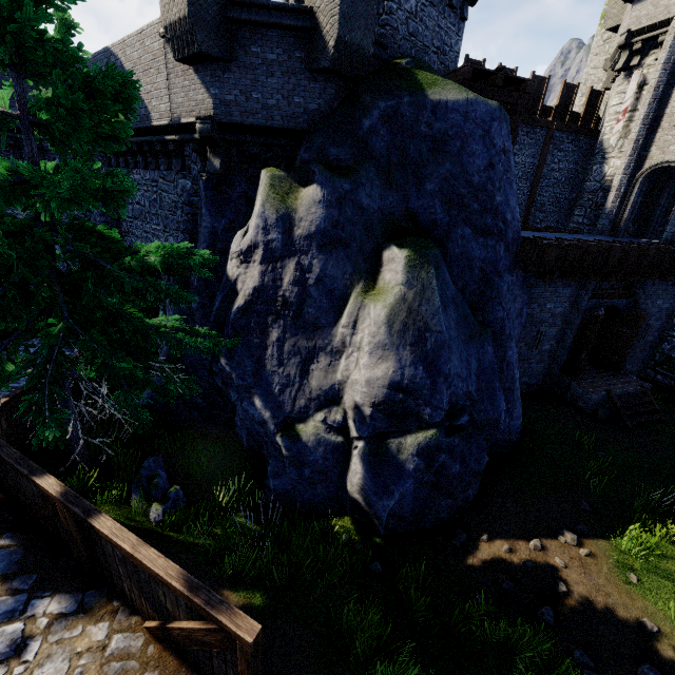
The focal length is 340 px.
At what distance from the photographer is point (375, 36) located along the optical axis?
939 centimetres

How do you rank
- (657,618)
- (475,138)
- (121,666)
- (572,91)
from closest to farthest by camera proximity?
(121,666)
(657,618)
(475,138)
(572,91)

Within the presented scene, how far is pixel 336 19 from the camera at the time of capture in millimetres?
7801

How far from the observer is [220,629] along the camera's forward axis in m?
3.29

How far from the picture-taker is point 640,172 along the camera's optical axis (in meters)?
15.2

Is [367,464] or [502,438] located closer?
[367,464]

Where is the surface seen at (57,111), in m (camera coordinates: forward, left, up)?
(4.88, 4.05, 3.27)

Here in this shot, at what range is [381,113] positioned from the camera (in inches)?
349

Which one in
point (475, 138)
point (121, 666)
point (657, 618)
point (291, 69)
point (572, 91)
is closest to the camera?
point (121, 666)

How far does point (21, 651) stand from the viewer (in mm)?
3969

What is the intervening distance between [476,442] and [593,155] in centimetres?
1843

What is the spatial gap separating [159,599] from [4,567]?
101 inches

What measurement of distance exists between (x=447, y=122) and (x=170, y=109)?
26.7 ft

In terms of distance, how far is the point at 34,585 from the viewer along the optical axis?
4582mm

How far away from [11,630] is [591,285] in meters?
16.0

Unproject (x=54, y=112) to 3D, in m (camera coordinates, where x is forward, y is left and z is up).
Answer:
(4.84, 4.06, 3.23)

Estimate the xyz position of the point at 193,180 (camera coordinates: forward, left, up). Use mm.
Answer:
(11195, 4776, 5195)

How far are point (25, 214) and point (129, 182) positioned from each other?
17.7 m

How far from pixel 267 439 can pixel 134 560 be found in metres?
4.51

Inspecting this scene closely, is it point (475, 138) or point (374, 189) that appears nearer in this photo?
point (374, 189)

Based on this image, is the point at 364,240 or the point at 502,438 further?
the point at 502,438

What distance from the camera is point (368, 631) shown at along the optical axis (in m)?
5.53

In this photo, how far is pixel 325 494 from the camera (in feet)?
26.1
